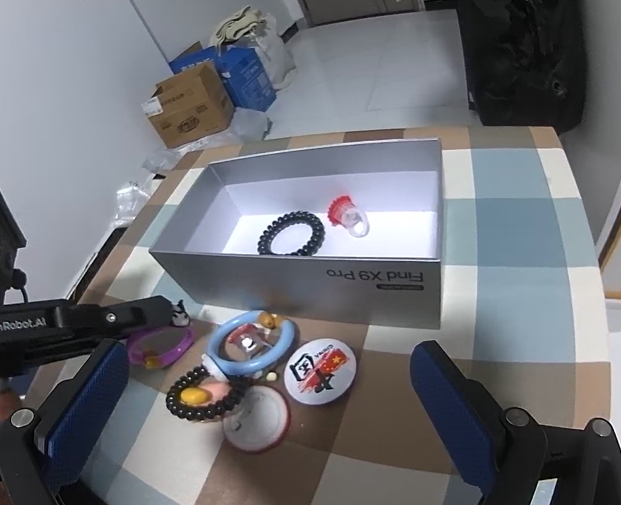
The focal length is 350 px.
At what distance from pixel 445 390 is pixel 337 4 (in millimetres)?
2628

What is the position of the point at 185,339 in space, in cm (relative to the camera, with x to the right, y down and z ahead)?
(-8.7, 6.2, 22.7)

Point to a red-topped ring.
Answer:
(347,216)

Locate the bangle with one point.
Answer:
(162,348)

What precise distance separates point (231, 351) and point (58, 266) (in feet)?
3.234

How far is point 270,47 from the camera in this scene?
138.3 cm

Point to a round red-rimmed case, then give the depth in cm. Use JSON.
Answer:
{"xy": [257, 423], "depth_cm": 17.7}

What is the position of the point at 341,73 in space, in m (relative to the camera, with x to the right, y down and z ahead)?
(0.159, -0.824, 1.453)

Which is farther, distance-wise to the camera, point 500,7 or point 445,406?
point 500,7

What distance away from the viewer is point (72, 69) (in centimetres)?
81.2

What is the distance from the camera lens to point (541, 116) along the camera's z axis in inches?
13.88

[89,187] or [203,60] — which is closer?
[89,187]

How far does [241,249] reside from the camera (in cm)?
27.7

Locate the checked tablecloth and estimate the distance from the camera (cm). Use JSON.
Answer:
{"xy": [515, 359], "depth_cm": 15.7}

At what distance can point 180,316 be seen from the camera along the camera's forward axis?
0.199 meters

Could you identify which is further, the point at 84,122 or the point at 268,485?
the point at 84,122

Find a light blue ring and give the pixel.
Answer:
[251, 342]

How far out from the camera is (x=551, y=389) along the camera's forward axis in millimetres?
138

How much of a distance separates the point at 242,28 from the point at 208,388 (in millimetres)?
1464

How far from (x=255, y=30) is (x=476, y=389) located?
156.6 cm

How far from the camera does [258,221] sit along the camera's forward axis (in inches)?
11.52

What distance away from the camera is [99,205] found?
39.32 inches

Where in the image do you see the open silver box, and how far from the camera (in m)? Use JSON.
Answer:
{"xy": [319, 280], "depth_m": 0.177}
